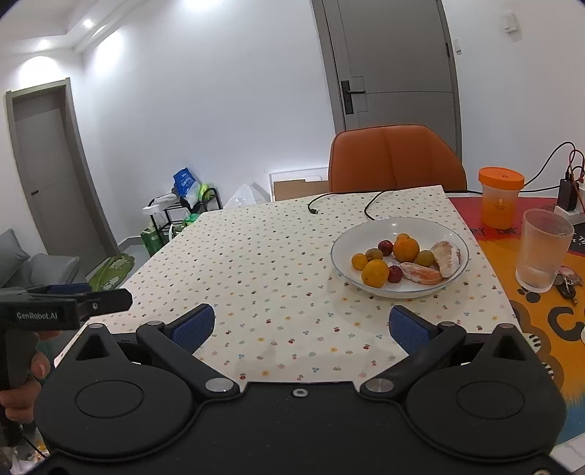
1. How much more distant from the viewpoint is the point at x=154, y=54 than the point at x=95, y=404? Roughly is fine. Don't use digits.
sixty-three inches
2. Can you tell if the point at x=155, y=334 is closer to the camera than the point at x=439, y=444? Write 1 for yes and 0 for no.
0
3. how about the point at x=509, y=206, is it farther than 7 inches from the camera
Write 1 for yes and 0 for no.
1
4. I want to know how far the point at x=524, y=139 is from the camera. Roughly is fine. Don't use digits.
thirty-two inches
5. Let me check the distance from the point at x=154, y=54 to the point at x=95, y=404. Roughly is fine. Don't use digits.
one hundred inches
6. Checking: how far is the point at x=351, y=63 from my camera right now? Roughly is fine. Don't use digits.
fifty-nine inches
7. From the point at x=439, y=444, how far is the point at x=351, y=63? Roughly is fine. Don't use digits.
seventy-five inches
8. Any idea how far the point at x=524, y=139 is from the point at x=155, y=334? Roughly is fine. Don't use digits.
fifty-two inches
